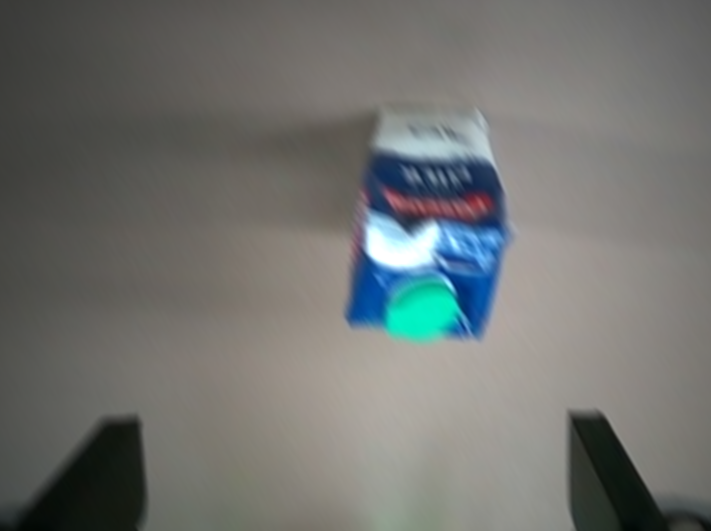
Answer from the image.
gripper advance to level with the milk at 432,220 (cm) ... 17.0
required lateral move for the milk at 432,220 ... right
